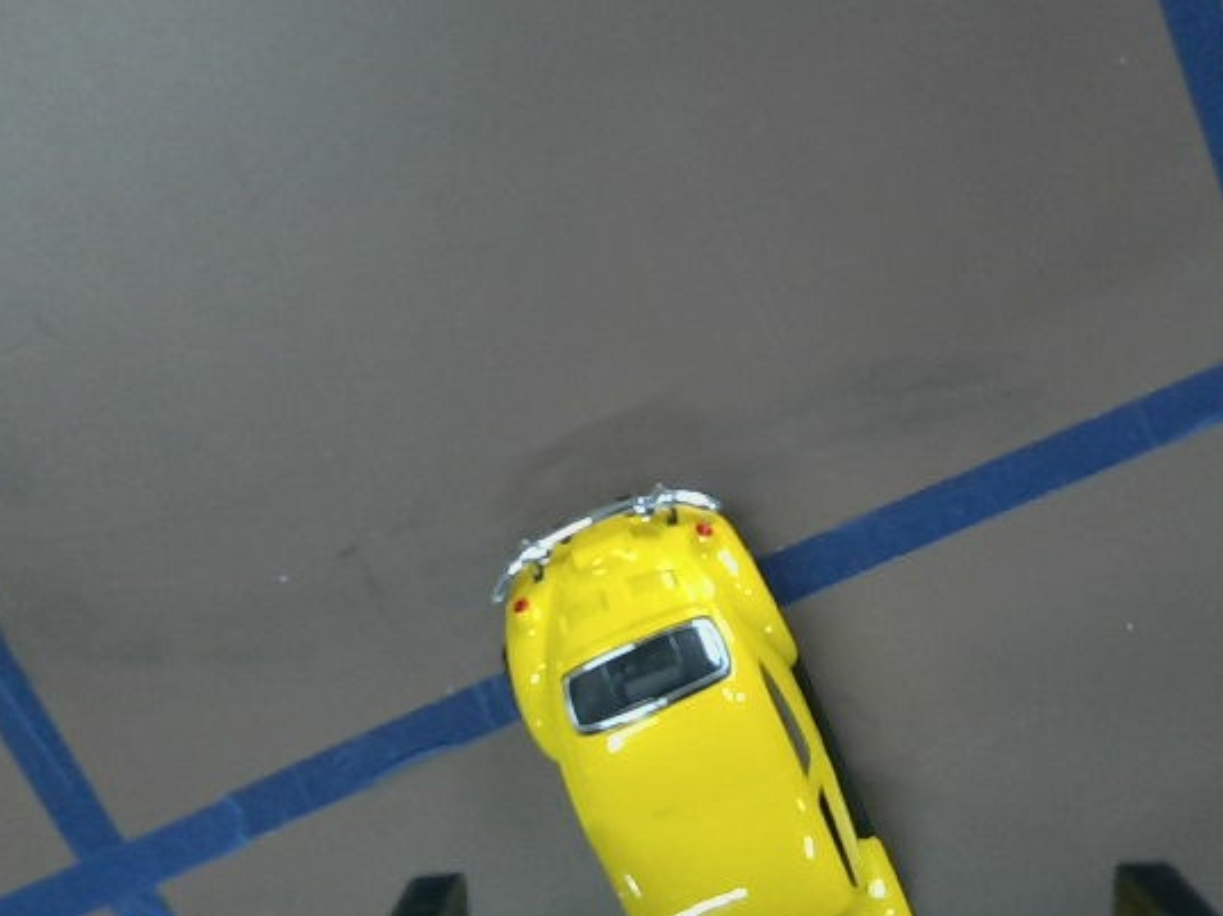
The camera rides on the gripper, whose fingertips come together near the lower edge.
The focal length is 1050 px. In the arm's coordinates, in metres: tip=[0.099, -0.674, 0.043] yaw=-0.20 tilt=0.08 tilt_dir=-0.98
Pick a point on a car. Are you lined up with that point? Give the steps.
Car: pixel (663, 691)
Going straight down, the gripper lands at: (777, 862)
Error right in the picture ≈ -0.017 m
Error up in the picture ≈ 0.030 m
Picture right, in the arm's axes = (cos(yaw), sin(yaw)) = (cos(-0.20), sin(-0.20)) = (0.980, -0.199)
Picture up, in the arm's axes = (-sin(yaw), cos(yaw)) = (0.199, 0.980)
Move = error right * picture right + error up * picture up = -0.017 * (0.980, -0.199) + 0.030 * (0.199, 0.980) = (-0.011, 0.033) m
New position = tip + move = (0.099, -0.674) + (-0.011, 0.033) = (0.088, -0.641) m
Length of the move = sqrt((-0.011)^2 + 0.033^2) = 0.035 m
Lined up (within 0.02 m)? 0.035 >= 0.02, so no
